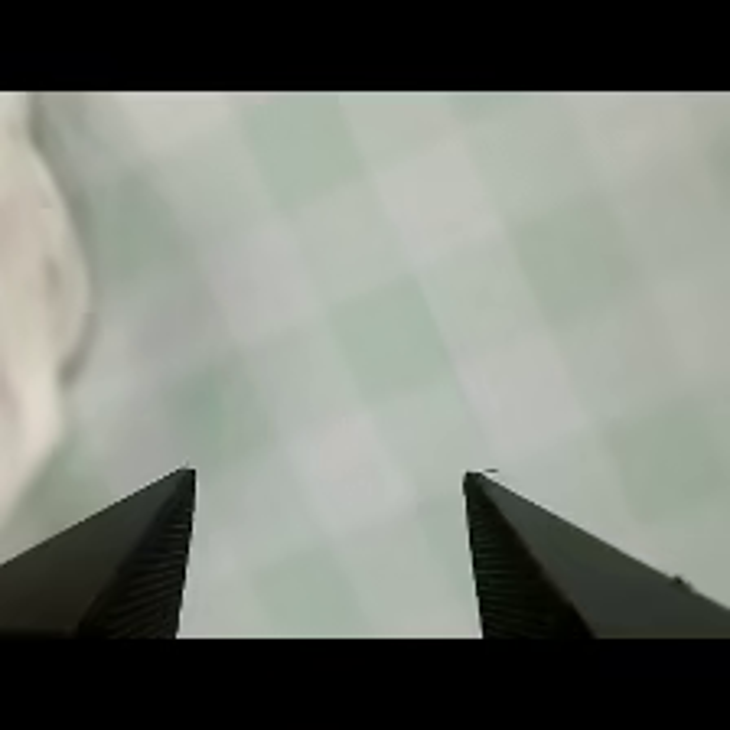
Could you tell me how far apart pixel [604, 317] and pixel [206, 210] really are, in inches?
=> Around 6.2 inches.
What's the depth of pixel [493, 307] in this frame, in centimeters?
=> Around 29.6 centimeters.
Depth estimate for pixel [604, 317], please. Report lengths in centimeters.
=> Around 29.1 centimeters.
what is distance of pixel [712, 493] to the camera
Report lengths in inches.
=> Around 11.5 inches.
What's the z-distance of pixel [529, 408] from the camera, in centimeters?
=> Around 29.8 centimeters.
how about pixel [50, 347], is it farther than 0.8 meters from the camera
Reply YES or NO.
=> NO.
